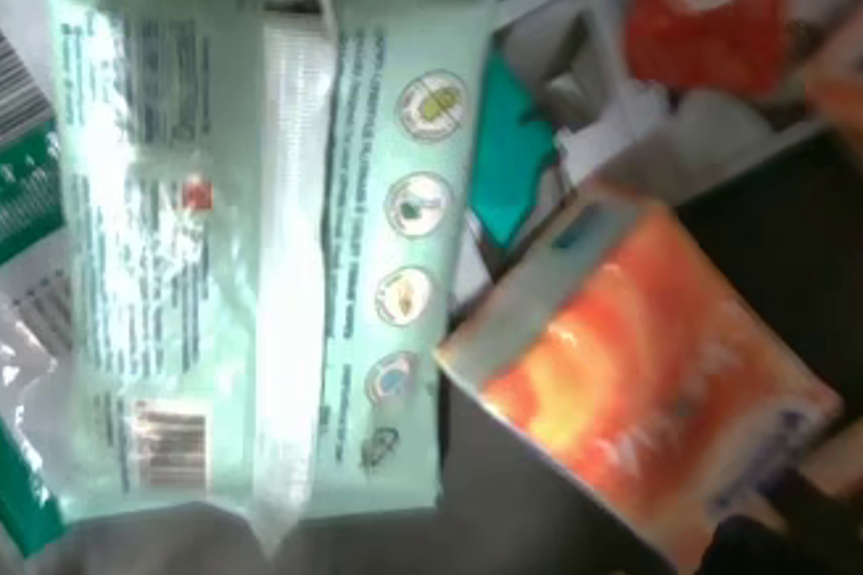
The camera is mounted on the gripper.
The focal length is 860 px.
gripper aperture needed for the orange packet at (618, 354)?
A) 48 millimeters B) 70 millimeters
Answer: A) 48 millimeters
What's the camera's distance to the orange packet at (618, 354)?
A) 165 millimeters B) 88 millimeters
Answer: A) 165 millimeters
